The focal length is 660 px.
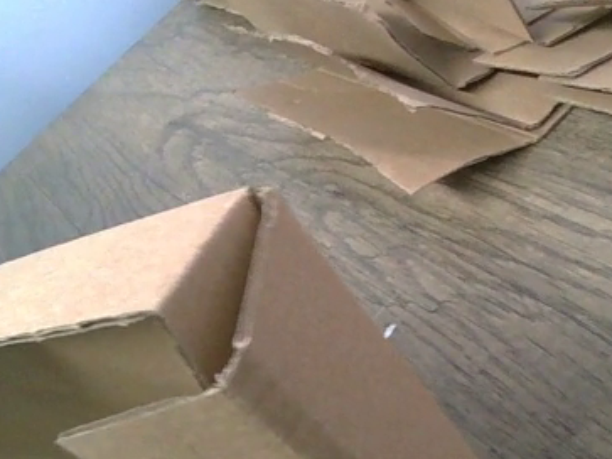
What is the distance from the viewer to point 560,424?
0.18 metres

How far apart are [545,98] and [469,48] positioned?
0.05m

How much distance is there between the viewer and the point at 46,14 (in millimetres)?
672

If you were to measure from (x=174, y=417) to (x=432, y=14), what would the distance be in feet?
0.96

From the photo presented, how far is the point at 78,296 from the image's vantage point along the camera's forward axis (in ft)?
0.31

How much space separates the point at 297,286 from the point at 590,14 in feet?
0.74

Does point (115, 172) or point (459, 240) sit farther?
point (115, 172)

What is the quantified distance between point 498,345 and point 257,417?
0.489ft

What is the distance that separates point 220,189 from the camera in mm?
385

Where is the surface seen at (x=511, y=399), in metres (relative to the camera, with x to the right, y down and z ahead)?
(0.064, 0.053, 0.197)

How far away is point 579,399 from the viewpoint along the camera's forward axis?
185 millimetres

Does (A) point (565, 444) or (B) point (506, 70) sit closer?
(A) point (565, 444)

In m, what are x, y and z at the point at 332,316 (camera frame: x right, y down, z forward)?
(0.004, 0.014, 0.104)

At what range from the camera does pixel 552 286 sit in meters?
0.22

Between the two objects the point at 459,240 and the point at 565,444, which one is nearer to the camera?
the point at 565,444

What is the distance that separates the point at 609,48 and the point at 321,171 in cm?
14.8

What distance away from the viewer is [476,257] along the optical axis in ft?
0.80

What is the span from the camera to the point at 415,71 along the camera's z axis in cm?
29.2

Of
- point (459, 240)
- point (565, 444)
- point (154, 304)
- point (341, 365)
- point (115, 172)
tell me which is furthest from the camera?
point (115, 172)

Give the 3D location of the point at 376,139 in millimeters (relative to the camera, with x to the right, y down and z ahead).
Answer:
(30, -37, 277)

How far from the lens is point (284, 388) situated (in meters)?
0.09

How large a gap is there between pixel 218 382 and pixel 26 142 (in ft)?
2.25

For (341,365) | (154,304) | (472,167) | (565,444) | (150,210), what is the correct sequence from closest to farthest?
(154,304), (341,365), (565,444), (472,167), (150,210)
